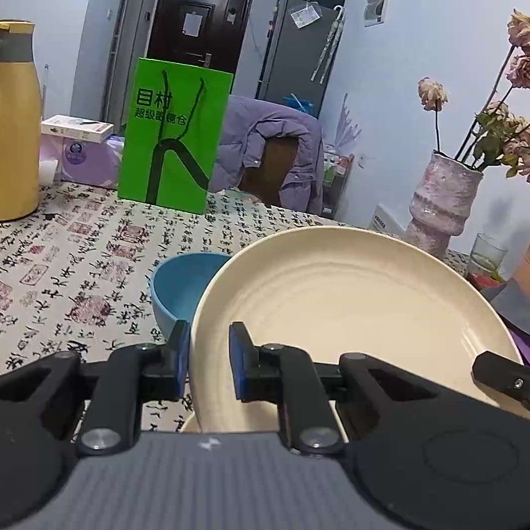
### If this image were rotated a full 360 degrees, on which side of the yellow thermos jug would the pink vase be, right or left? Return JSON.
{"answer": "right"}

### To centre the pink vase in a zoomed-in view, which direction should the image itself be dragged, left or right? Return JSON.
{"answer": "left"}

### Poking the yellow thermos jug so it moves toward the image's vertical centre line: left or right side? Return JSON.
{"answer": "left"}

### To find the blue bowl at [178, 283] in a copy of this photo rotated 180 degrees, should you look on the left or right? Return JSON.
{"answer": "right"}

